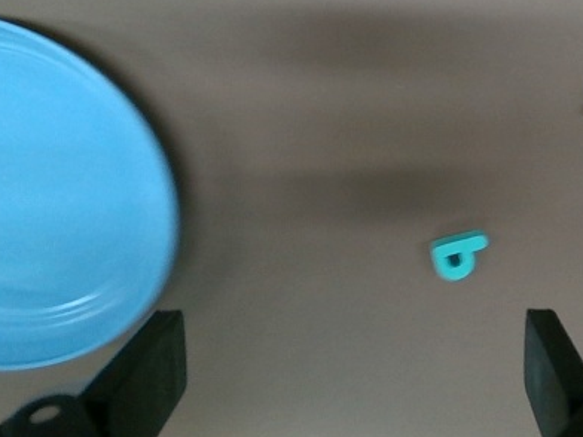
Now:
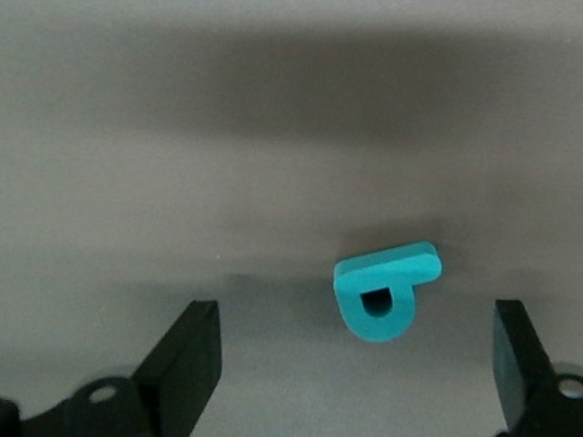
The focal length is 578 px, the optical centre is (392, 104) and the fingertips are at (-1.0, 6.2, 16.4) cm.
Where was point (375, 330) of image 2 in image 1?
[453, 274]
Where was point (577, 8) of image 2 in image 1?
[553, 115]
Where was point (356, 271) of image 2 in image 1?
[442, 245]
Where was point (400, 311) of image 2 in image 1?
[466, 264]
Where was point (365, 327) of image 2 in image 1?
[447, 273]
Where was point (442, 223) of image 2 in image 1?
[486, 219]
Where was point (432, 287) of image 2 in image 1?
[482, 251]
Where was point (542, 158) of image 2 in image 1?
[537, 187]
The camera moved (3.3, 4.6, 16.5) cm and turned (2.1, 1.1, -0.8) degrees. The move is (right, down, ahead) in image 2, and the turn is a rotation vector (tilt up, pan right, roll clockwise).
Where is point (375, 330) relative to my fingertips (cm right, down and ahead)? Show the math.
Match in image 1: (453, 274)
Lens distortion: small
Without the rotation = (453, 274) rotated by (-2.1, -1.1, 0.8) degrees = (440, 298)
Shift in x = 440 - 375 = 65 px
Pixels from centre = 440 - 392 = 48 px
Depth = (focal length · move right - pixels from centre · move ahead) / shift = (578 · 3.3 - 48 · 16.5) / 65 = (1907.4 - 792) / 65 = 1115.4 / 65 = 17.2 cm
Right of the camera = (x - centre x) · depth / focal length = (375 - 392) · 17.2 / 578 = -0.5 cm
Down from the camera = (y - centre y) · depth / focal length = (330 - 104) · 17.2 / 578 = 6.7 cm
From the fingertips = (right, down, depth) - fingertips = (-0.5, 6.7, 17.2) - (-1.0, 6.2, 16.4) = (0.5, 0.5, 0.8) cm
Is that point where the fingertips would close? maybe
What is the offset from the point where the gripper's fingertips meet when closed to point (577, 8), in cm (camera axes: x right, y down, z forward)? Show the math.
Match in image 1: (553, 115)
Lens distortion: small
Without the rotation = (553, 115) rotated by (-2.1, -1.1, 0.8) degrees = (541, 138)
Shift in y = 138 - 8 = 130 px
Pixels from centre = 138 - 104 = 34 px
Depth = (focal length · move down - pixels from centre · move ahead) / shift = (578 · 4.6 - 34 · 16.5) / 130 = (2658.8 - 561) / 130 = 2097.8 / 130 = 16.1 cm
Right of the camera = (x - centre x) · depth / focal length = (577 - 392) · 16.1 / 578 = 5.2 cm
Down from the camera = (y - centre y) · depth / focal length = (8 - 104) · 16.1 / 578 = -2.7 cm
From the fingertips = (right, down, depth) - fingertips = (5.2, -2.7, 16.1) - (-1.0, 6.2, 16.4) = (6.2, -8.9, -0.3) cm
Is that point where the fingertips would close? no
